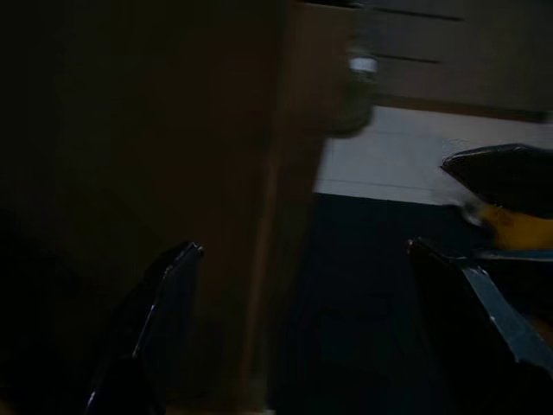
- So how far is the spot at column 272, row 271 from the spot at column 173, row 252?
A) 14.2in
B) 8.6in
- A
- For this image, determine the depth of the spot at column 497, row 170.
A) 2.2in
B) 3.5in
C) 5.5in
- C
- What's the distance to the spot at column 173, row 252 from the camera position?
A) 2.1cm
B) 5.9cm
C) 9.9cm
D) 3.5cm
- C
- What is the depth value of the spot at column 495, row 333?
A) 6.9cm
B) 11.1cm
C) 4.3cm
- A
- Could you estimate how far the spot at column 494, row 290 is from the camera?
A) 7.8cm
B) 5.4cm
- A
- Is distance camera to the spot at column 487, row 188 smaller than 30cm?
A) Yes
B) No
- A
